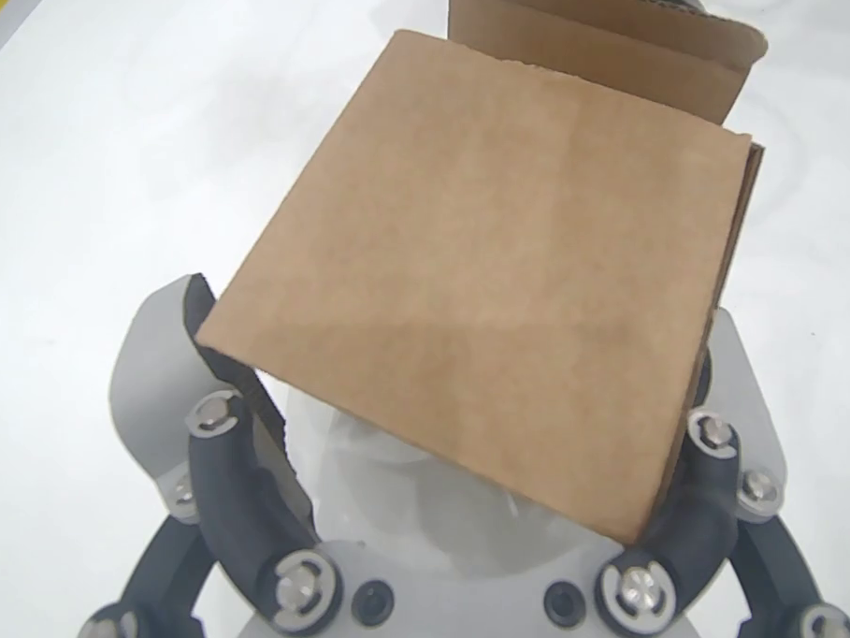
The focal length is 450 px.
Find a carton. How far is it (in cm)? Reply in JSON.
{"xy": [502, 283], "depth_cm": 8.1}
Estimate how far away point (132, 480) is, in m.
0.144
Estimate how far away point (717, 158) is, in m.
0.091
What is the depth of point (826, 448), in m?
0.140
